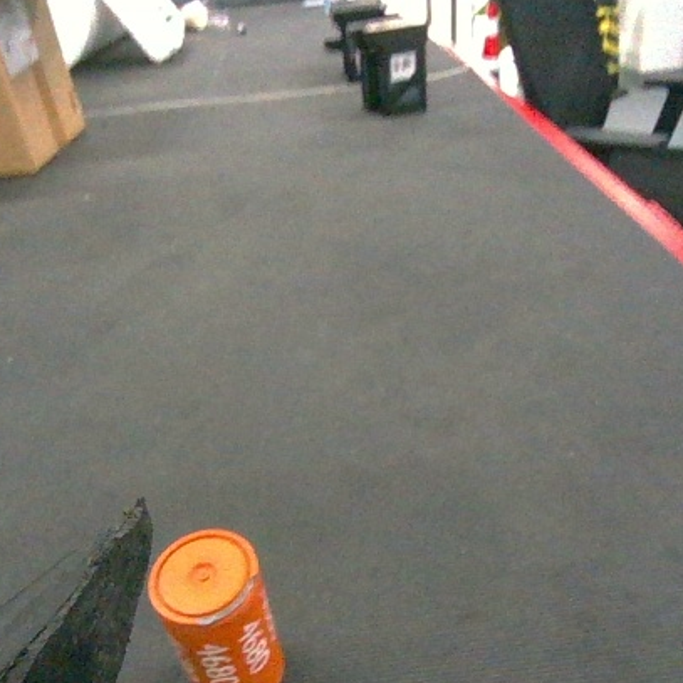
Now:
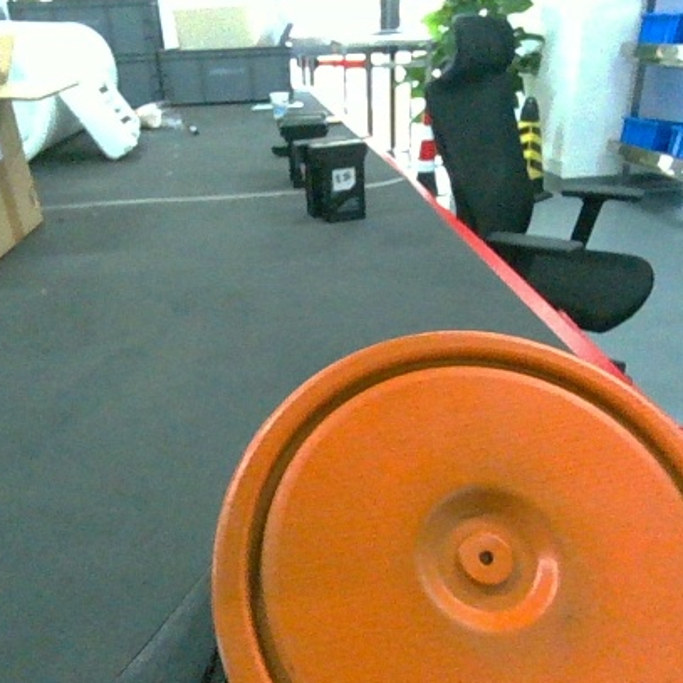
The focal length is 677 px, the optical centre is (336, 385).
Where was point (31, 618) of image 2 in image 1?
[72, 531]
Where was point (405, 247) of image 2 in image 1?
[471, 140]
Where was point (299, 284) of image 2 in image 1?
[355, 182]
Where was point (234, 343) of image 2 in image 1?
[285, 245]
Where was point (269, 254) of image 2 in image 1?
[322, 152]
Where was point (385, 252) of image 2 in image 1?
[449, 146]
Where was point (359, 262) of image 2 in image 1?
[421, 158]
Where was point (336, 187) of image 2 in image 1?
[394, 76]
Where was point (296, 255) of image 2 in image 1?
[351, 153]
